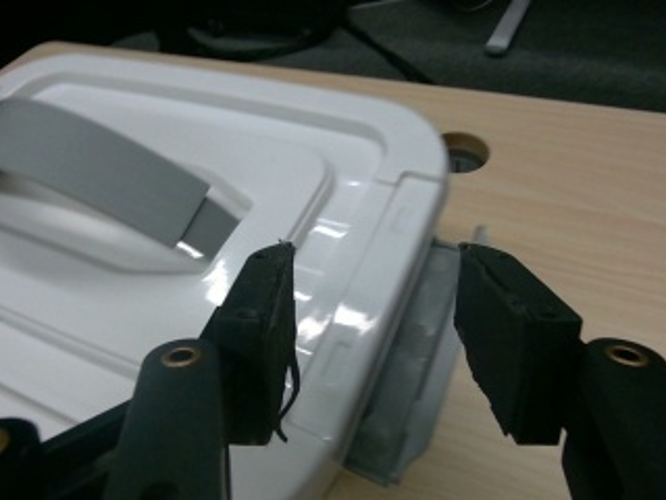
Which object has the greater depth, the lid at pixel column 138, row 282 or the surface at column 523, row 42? The surface at column 523, row 42 is more distant.
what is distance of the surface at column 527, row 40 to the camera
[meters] The depth is 1.571 m.
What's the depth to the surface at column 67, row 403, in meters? Around 0.128 m.
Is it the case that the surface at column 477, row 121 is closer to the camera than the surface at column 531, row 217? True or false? false
